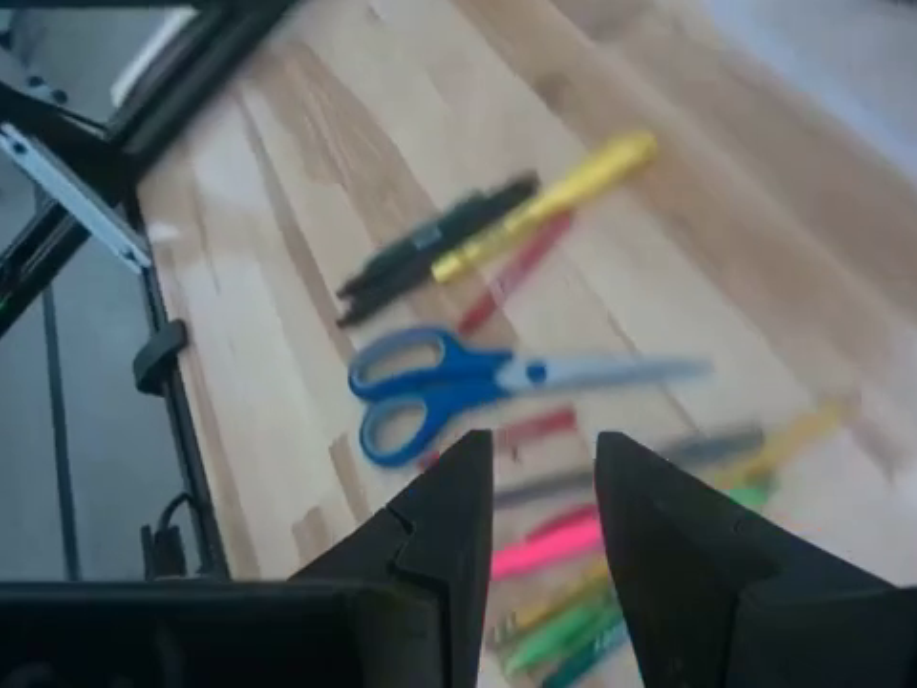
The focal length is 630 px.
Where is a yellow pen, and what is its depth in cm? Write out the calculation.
Pixel: (627, 151)
Edge pixels: (436, 280), (652, 136)
Size in pixels = sqrt((652 - 436)^2 + (280 - 136)^2) = 260 px
Actual size ≈ 13.7 cm
Distance from the camera = focal length * actual size / size in pixels = 630 * 13.7 / 260 = 33.2 cm
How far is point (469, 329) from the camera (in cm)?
34.0
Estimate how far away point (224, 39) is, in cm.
54.7
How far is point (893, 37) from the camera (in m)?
0.268
